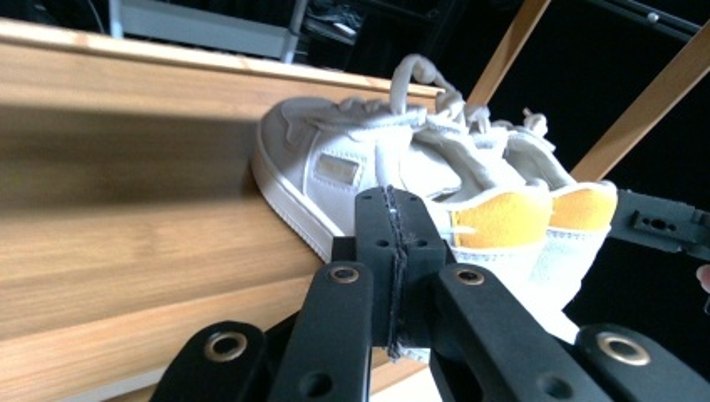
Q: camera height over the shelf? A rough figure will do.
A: It's 5 inches up.
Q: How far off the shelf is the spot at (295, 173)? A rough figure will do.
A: It's 1 inch up.
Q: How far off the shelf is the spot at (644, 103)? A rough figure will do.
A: Its height is 4 inches.
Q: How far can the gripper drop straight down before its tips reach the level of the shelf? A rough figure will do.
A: The tips are 2 inches up.
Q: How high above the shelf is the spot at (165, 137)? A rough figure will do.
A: It's 0 inches up.
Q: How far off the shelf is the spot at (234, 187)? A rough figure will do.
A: Its height is 0 inches.
